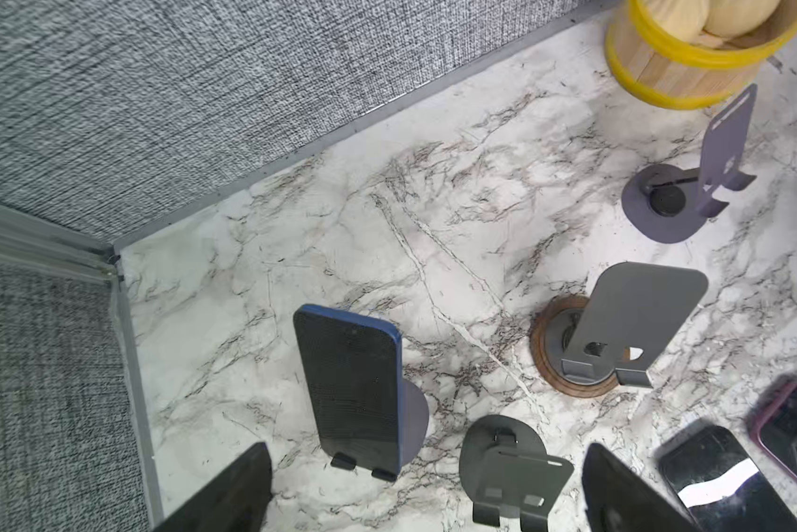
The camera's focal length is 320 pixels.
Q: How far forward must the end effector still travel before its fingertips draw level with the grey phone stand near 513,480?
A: 75 mm
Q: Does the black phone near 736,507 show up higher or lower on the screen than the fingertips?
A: lower
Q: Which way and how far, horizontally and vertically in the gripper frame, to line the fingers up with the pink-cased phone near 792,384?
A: 335 mm to the right; 119 mm down
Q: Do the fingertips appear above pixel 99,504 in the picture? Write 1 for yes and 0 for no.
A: 1
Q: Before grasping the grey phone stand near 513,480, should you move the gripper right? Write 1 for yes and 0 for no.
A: 1
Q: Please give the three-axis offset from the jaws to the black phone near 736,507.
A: 272 mm to the right; 200 mm down; 97 mm forward
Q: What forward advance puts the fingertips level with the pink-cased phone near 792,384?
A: 151 mm
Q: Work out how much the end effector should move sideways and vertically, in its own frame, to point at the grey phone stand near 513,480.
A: 64 mm to the right; 129 mm down
